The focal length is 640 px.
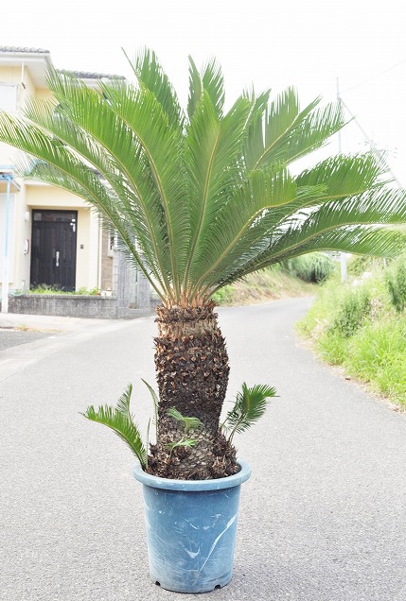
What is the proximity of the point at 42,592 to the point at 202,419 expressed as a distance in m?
1.24

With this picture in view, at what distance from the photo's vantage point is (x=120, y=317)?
19.5 metres

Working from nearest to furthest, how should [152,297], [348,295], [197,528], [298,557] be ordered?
1. [197,528]
2. [298,557]
3. [348,295]
4. [152,297]

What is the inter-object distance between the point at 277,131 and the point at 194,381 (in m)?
1.50

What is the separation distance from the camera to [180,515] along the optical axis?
3217mm

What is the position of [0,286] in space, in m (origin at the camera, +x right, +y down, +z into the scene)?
(-6.25, -0.42, 19.71)

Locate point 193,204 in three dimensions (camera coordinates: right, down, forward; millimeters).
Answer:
(-52, -529, 3516)

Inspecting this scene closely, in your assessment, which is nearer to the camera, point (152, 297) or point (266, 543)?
point (266, 543)

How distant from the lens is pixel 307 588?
3460 mm

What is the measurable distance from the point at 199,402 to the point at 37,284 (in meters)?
19.7

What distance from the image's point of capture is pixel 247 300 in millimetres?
30811

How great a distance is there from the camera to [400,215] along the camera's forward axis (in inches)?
142

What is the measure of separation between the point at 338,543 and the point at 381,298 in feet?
27.3

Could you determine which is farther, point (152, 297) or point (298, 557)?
point (152, 297)

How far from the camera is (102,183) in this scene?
3853 mm

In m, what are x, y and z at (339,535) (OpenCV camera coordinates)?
(0.90, 1.56, 4.23)

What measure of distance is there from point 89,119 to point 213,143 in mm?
625

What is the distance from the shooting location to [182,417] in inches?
128

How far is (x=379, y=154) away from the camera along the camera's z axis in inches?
138

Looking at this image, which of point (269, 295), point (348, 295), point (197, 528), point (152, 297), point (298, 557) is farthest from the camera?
point (269, 295)

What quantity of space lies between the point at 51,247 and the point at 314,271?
76.9ft

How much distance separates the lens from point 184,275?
369 cm

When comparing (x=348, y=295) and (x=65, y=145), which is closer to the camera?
(x=65, y=145)
